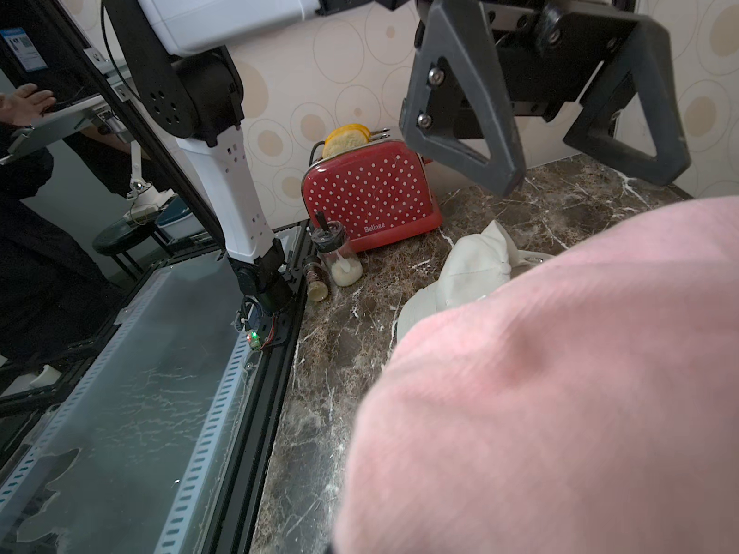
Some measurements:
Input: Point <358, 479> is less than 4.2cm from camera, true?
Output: no
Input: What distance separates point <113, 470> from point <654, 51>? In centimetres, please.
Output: 75.3
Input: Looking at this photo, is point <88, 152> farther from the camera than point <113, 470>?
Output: yes
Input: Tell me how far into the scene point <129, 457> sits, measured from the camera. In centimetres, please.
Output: 51.5
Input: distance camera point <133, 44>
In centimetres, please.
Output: 30.2
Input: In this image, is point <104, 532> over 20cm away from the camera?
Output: yes
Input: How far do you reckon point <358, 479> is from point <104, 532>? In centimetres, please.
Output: 57.7
